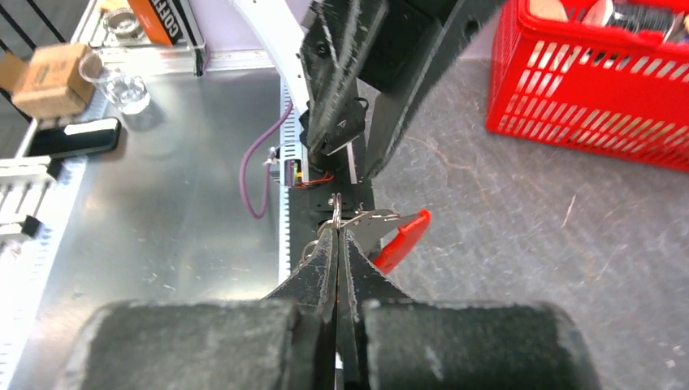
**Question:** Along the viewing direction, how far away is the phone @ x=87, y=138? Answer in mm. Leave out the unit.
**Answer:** 616

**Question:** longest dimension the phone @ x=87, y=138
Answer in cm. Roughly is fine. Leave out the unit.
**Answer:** 15

